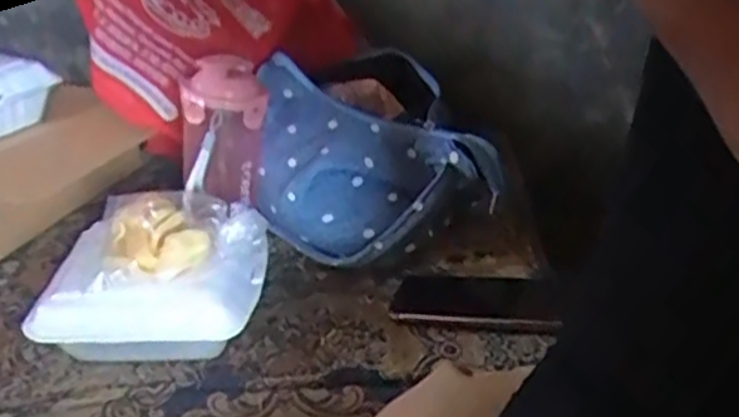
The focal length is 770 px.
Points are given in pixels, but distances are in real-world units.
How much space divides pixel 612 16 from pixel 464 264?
1.503 feet

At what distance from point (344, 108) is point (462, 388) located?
0.380 m

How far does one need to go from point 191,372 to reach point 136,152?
35.5 centimetres

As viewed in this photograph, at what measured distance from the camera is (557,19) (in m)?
0.980

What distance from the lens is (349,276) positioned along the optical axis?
75.5 cm

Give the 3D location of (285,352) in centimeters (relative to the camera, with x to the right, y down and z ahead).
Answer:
(-7.1, 12.1, 65.1)

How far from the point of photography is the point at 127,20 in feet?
2.926

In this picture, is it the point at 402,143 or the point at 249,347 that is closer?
the point at 249,347

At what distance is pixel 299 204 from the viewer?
0.735m

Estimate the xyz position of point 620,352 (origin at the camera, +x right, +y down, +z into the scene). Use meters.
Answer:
(0.134, 0.077, 0.412)

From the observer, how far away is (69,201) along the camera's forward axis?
83.8 cm

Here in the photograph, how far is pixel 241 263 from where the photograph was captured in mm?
654

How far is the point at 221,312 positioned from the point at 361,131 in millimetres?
220

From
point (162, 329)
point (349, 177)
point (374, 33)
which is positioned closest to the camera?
point (162, 329)

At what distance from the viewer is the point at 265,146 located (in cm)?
77.8

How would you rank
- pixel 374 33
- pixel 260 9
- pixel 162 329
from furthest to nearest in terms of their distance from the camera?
pixel 374 33, pixel 260 9, pixel 162 329

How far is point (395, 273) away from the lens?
74.3 cm

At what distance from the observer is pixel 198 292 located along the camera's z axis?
0.628m

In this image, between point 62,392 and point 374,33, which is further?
point 374,33

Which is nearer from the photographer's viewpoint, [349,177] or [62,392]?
[62,392]

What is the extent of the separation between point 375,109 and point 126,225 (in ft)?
0.971

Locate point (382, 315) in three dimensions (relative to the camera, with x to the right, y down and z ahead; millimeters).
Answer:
(11, 95, 688)

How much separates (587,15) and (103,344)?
2.343 ft
